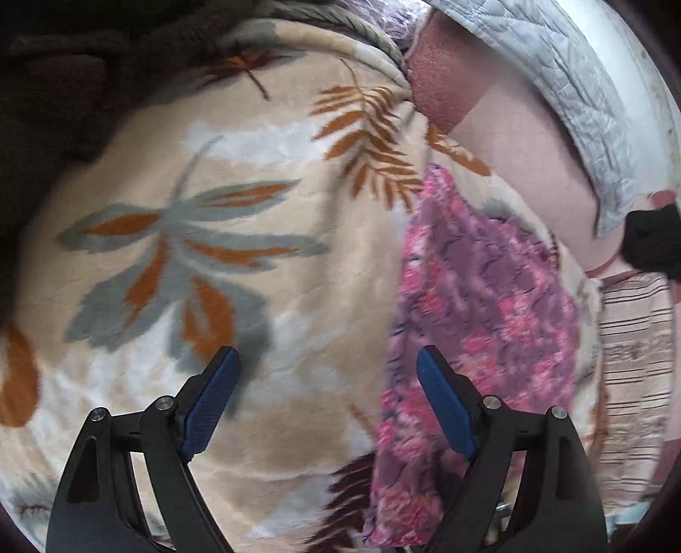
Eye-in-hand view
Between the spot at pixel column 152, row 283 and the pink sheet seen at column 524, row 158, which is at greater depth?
The pink sheet seen at column 524, row 158.
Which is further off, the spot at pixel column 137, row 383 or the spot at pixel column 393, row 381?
The spot at pixel column 393, row 381.
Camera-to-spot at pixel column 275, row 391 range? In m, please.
About 0.120 m.
